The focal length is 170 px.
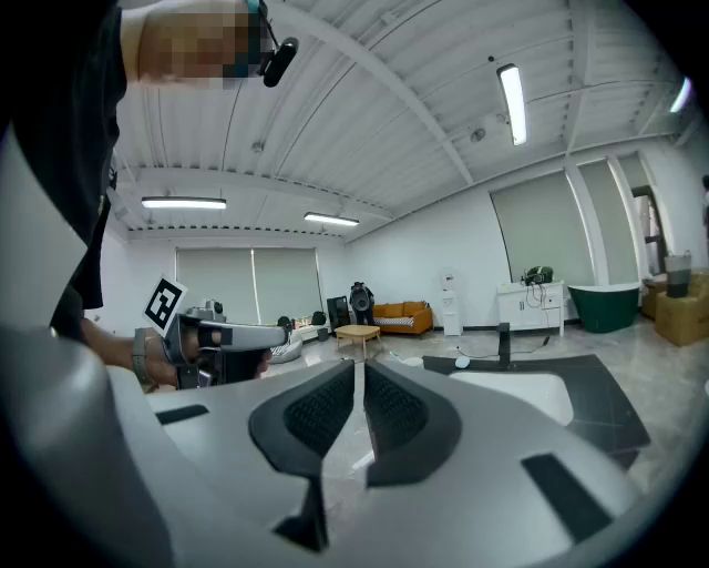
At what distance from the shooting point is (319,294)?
182.95 inches

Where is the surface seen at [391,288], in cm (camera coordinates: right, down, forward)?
(78.0, 24.8, 409.7)

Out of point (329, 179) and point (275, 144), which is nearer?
point (275, 144)

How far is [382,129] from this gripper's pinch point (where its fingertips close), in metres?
2.23

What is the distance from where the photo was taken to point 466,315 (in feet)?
9.46

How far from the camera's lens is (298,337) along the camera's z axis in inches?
131.28

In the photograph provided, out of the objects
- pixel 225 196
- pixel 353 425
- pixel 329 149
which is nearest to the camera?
pixel 353 425

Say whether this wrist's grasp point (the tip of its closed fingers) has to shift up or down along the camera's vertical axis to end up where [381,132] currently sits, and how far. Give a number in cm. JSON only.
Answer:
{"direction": "up", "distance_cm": 172.7}

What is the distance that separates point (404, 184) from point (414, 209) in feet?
2.45

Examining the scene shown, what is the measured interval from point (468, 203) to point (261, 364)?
3.69 metres

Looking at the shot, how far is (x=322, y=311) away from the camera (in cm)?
464.8

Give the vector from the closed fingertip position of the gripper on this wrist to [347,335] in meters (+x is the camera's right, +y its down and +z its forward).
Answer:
(-0.219, 0.939, 2.729)

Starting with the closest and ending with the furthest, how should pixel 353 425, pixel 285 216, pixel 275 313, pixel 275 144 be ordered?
pixel 353 425 < pixel 275 144 < pixel 285 216 < pixel 275 313

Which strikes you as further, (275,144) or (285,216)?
(285,216)

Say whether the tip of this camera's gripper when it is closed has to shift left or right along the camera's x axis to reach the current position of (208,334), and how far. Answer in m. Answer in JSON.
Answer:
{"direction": "left", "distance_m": 0.161}

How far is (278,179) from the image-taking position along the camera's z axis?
2.06m

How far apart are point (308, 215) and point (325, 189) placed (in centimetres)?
52.5

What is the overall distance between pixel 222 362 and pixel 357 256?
4.79 metres

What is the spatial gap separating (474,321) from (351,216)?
11.391 ft

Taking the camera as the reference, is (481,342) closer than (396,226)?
Yes

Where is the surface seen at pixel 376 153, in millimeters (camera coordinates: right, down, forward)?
(208, -1648, 1894)

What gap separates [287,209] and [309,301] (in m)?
2.47

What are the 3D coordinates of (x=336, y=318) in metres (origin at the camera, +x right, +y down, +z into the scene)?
(-0.614, 1.022, 4.183)

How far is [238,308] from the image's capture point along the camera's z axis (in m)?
3.30

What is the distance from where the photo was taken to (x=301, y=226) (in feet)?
12.76

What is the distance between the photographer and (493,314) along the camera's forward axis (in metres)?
2.54

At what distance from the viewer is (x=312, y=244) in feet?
14.83
